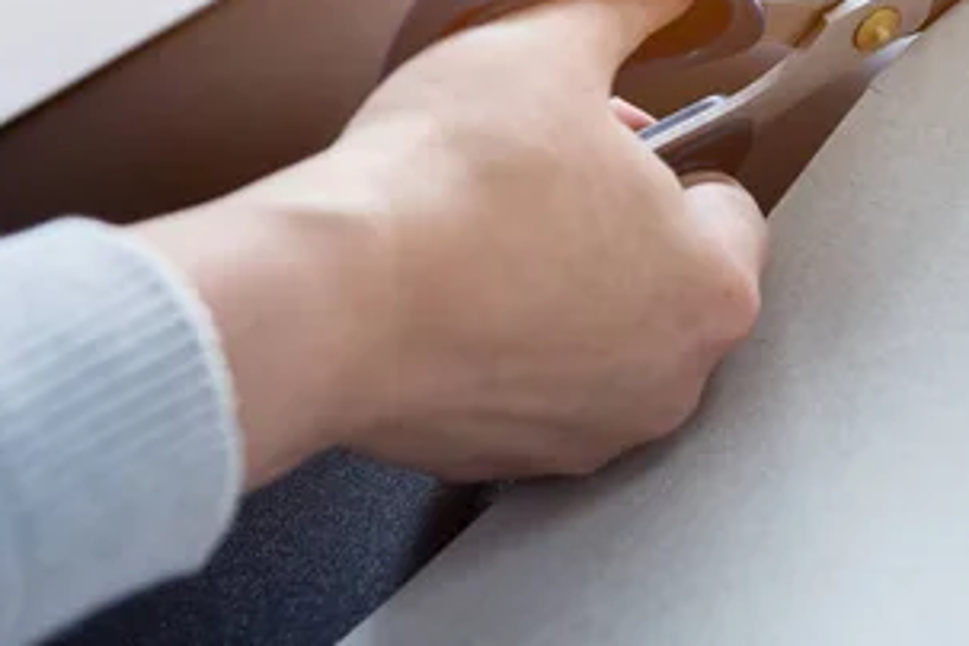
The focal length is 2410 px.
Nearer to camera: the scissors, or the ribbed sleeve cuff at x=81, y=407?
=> The ribbed sleeve cuff
